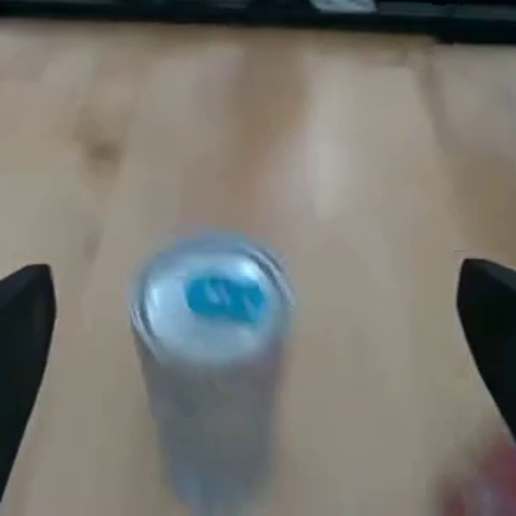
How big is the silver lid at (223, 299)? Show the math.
Real size: about 4.9 cm
Edge pixels: (136, 299), (291, 299)
Size in pixels = 291 - 136 = 155 px
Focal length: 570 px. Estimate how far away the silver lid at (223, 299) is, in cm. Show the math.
Depth = focal length * real size / size in pixels = 570 * 4.9 / 155 = 18.0 cm
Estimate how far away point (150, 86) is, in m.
0.49
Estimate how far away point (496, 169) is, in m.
0.41
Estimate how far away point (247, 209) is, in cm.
38.8
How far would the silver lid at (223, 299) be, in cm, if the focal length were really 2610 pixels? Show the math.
Depth = focal length * real size / size in pixels = 2610 * 4.9 / 155 = 82.5 cm
